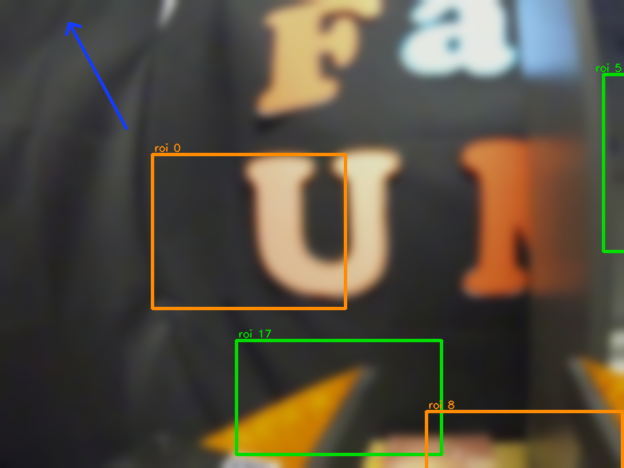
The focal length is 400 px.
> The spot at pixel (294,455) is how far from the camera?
9.9 centimetres
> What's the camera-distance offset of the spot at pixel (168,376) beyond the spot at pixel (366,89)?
11.2 centimetres
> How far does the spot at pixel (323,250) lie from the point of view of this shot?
77.4 centimetres
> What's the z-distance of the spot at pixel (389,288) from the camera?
71.6 centimetres
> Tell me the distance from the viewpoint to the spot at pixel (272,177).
79.6 centimetres
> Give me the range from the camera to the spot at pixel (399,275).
70.6 centimetres
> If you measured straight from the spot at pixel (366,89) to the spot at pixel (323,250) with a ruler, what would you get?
36.5 centimetres
